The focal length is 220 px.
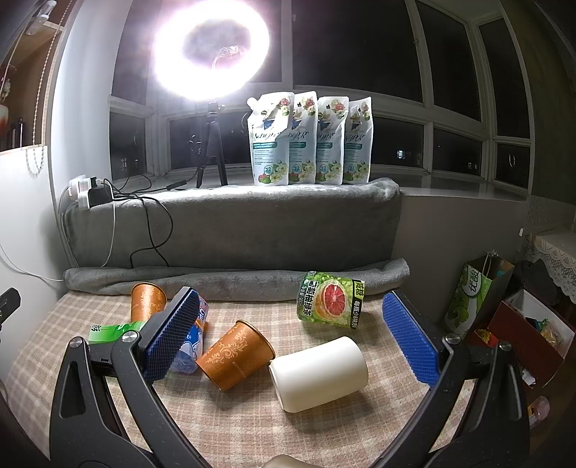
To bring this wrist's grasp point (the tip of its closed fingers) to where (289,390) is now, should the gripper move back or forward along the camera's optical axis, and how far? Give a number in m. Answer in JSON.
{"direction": "forward", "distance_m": 0.047}

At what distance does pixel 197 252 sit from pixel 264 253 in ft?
0.456

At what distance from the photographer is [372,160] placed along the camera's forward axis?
1194 mm

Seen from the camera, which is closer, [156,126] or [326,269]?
[326,269]

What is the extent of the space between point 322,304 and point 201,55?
60.4 cm

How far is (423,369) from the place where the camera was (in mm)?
60

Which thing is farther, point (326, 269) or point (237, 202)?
point (326, 269)

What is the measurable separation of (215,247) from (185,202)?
0.348ft

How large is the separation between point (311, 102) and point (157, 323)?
0.518 metres

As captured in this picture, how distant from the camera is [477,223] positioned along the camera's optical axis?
0.463m

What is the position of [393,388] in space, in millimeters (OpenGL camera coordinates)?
(135, -209, -207)

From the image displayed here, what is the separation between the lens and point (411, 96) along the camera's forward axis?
1058mm

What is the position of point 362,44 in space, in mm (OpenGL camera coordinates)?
(439, 1098, -932)

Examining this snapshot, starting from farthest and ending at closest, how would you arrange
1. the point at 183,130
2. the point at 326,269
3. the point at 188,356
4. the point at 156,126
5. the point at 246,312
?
the point at 183,130, the point at 156,126, the point at 326,269, the point at 246,312, the point at 188,356

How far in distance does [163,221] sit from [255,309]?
0.814ft

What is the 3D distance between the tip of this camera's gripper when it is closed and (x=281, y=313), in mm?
276

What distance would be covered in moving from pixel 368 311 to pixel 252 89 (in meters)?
1.114

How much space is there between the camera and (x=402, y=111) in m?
1.065

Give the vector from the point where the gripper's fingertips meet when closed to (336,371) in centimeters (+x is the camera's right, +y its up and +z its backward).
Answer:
(4.8, -11.3, -6.2)

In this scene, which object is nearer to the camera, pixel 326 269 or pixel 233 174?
pixel 326 269

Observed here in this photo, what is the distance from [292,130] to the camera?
48.7cm

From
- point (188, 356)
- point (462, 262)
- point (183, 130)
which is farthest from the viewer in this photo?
point (183, 130)

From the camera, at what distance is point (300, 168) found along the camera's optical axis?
515mm

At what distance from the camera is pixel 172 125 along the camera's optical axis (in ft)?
3.396

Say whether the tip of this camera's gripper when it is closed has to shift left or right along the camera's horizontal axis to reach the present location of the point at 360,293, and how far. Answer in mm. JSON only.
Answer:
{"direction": "right", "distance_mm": 104}

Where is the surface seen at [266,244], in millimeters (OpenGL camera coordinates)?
(-44, -33, -428)

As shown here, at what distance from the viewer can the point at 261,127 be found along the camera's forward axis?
48.7cm
